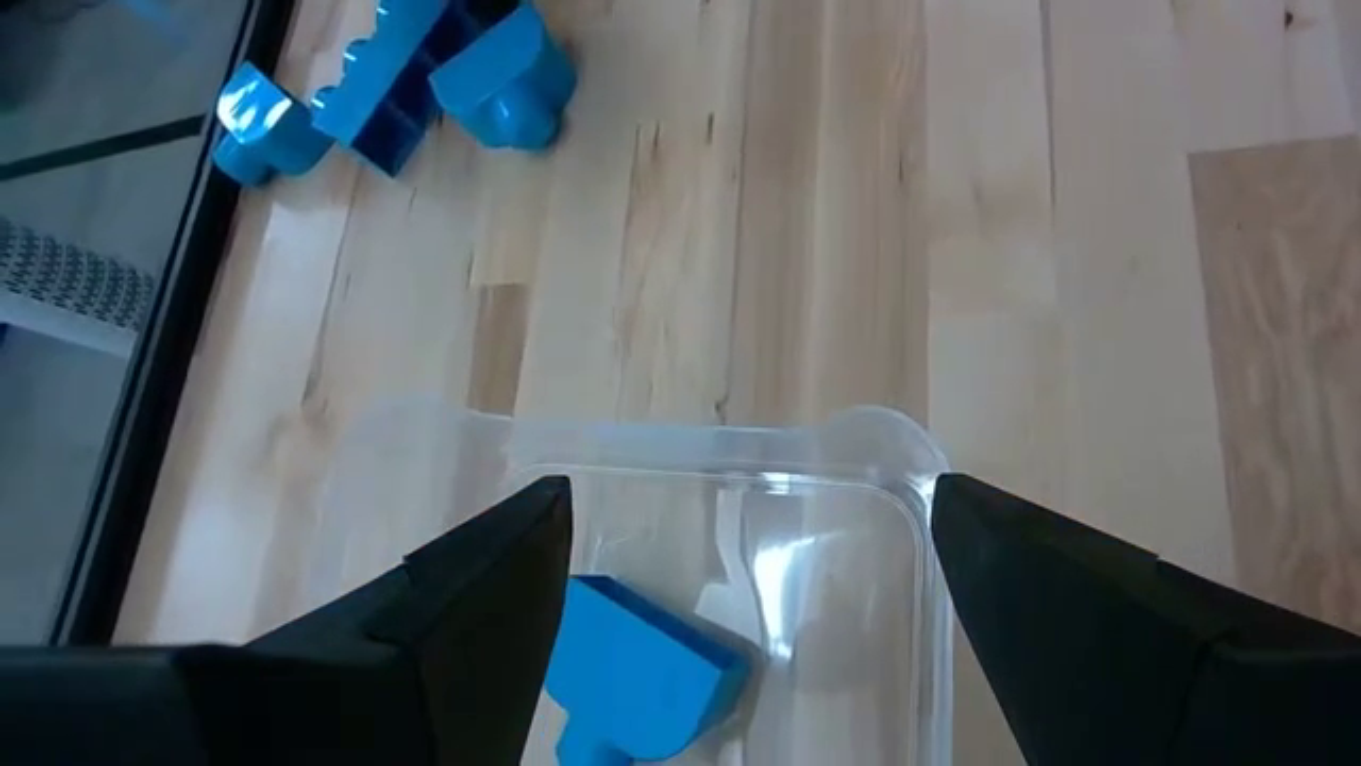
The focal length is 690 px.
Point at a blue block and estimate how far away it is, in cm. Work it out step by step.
Location: (271, 145)
Opposite edges: (217, 102), (304, 170)
Apparent size = √((304 - 217)² + (170 - 102)²) = 110 px
Real size ≈ 6.2 cm
Distance = focal length × real size / apparent size = 690 × 6.2 / 110 = 38.9 cm
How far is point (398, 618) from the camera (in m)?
0.063
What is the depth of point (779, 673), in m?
0.238
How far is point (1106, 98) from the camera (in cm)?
25.5
